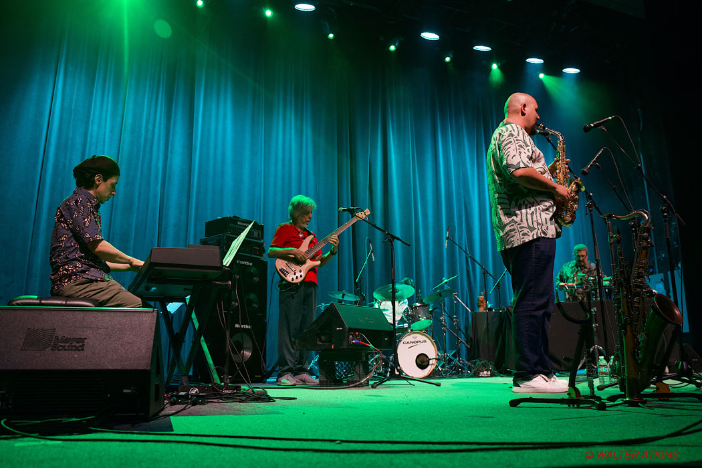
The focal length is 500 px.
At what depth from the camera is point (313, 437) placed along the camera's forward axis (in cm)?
147

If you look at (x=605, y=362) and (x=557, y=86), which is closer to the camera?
(x=605, y=362)

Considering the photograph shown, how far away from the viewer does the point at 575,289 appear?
6.22m

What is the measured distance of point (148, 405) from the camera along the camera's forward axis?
1.77 m

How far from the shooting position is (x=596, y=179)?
8664 mm

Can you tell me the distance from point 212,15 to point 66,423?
246 inches

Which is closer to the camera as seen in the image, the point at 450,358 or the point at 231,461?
the point at 231,461

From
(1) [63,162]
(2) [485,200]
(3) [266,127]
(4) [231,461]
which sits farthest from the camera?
(2) [485,200]

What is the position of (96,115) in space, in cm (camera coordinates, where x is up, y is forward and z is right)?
(136, 576, -292)

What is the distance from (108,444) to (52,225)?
4.67 metres

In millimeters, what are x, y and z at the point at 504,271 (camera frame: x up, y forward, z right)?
(-571, 7570, 2318)

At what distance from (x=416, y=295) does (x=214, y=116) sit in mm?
3674

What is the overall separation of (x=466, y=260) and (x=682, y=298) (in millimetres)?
3026

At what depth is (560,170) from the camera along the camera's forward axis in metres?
3.38

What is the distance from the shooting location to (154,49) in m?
6.28

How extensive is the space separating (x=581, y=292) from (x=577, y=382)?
2.31m

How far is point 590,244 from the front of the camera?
8.71 metres

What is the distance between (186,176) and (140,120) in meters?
0.85

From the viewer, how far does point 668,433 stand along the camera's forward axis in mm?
1429

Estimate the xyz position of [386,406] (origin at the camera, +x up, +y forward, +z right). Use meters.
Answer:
(-0.85, 2.46, 0.17)

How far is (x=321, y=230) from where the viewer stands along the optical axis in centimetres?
670

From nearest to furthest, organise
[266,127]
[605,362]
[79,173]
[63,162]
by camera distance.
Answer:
[79,173], [605,362], [63,162], [266,127]

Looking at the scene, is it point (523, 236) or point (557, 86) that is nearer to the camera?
point (523, 236)
